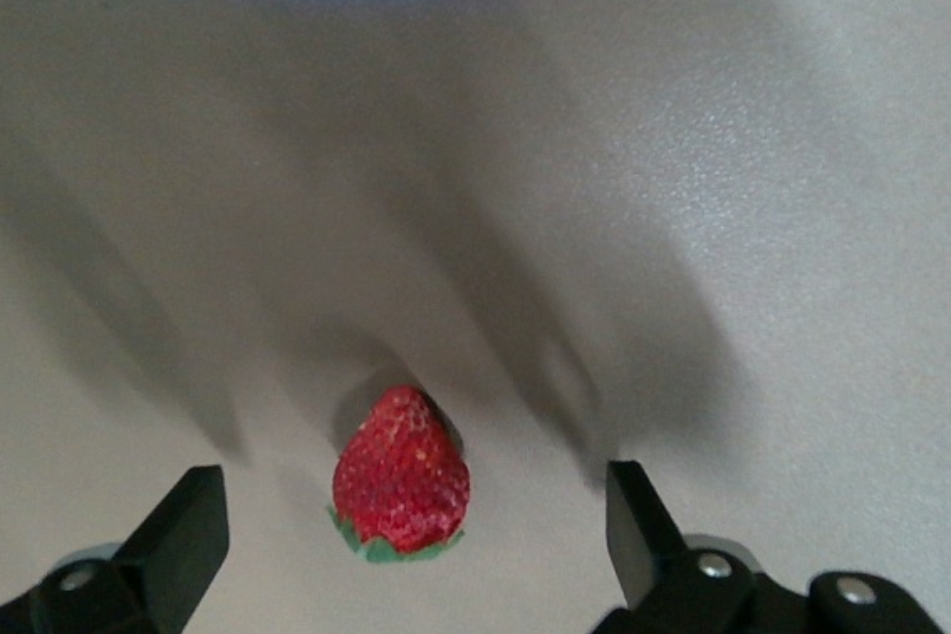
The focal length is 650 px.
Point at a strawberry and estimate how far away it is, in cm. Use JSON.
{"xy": [400, 477], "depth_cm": 13.9}
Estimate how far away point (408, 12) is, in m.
0.12
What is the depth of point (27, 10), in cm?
13.3
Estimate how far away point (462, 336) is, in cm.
14.6
